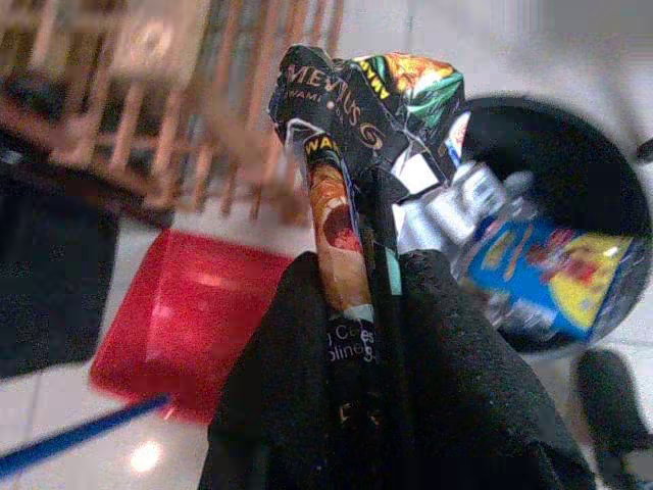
Of the crumpled black printed packet @ x=357, y=113 and point x=569, y=405, the one with the larger depth is point x=569, y=405.
Point x=574, y=246 sits 0.398 m from the camera.
Relative to the camera, point x=491, y=102 sits at a depth of 0.403 m.
As for point x=490, y=309 and point x=202, y=240, the farther away is point x=202, y=240.
From the crumpled black printed packet @ x=357, y=113 to point x=462, y=22 it is 0.631 m.
Comparing how far point x=185, y=67 and point x=462, y=22 are from the camera, the nearer is point x=185, y=67.
